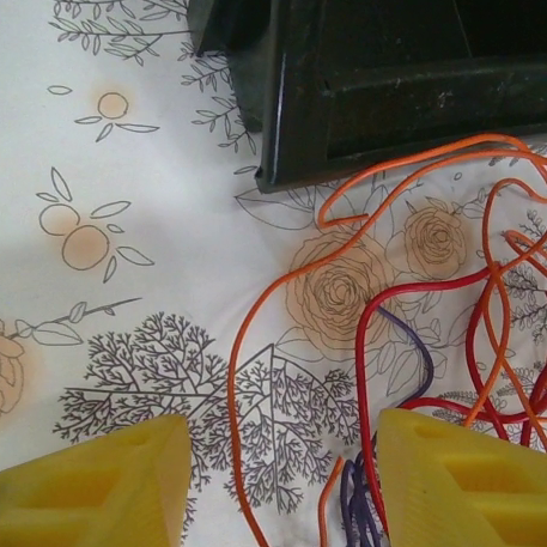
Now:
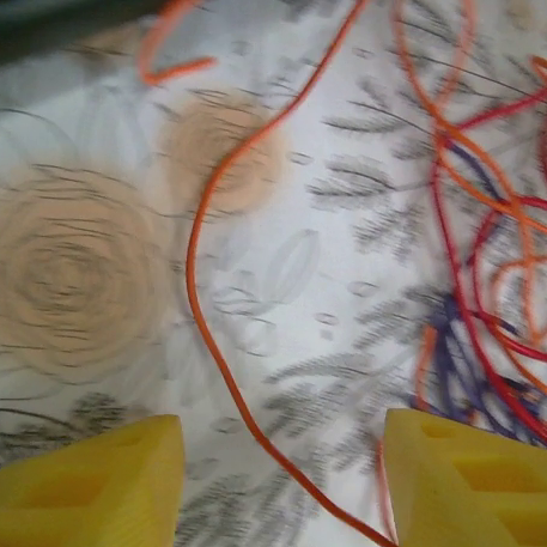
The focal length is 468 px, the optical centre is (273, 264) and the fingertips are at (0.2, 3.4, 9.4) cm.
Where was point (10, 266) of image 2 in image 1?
[311, 277]
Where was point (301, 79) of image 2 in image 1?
[486, 202]
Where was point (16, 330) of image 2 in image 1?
[307, 316]
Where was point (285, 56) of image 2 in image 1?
[482, 186]
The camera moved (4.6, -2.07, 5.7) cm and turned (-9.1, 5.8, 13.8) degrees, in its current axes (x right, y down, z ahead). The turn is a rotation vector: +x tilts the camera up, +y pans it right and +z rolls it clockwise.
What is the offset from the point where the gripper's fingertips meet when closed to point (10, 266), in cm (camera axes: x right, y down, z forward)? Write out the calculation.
Same point in image 1: (311, 277)
Lens distortion: small
Corrected for the turn = (311, 277) rotated by (9.1, -5.8, -13.8) degrees = (257, 199)
Disparity in x = 257 - 10 = 247 px
Pixels from centre = 257 - 273 = -16 px
Depth = (focal length * move right - pixels from centre * move ahead) / disparity = (468 * 4.6 - (-16) * 5.7) / 247 = (2152.8 - (-91.2)) / 247 = 2244 / 247 = 9.1 cm
Right of the camera = (x - centre x) * depth / focal length = (10 - 273) * 9.1 / 468 = -5.1 cm
Down from the camera = (y - centre y) * depth / focal length = (266 - 264) * 9.1 / 468 = 0.0 cm
Offset = (right, down, depth) - fingertips = (-5.1, 0.0, 9.1) - (0.2, 3.4, 9.4) = (-5.3, -3.4, -0.3) cm
Would the fingertips close on that exact spot? no
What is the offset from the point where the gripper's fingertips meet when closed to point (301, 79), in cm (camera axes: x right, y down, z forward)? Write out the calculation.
Same point in image 1: (486, 202)
Lens distortion: small
Corrected for the turn = (486, 202) rotated by (9.1, -5.8, -13.8) degrees = (409, 84)
Disparity in x = 409 - 301 = 108 px
Pixels from centre = 409 - 273 = 136 px
Depth = (focal length * move right - pixels from centre * move ahead) / disparity = (468 * 4.6 - 136 * 5.7) / 108 = (2152.8 - 775.2) / 108 = 1377.6 / 108 = 12.8 cm
Right of the camera = (x - centre x) * depth / focal length = (301 - 273) * 12.8 / 468 = 0.8 cm
Down from the camera = (y - centre y) * depth / focal length = (79 - 264) * 12.8 / 468 = -5.1 cm
Offset = (right, down, depth) - fingertips = (0.8, -5.1, 12.8) - (0.2, 3.4, 9.4) = (0.6, -8.5, 3.4) cm
Would the fingertips close on that exact spot? no
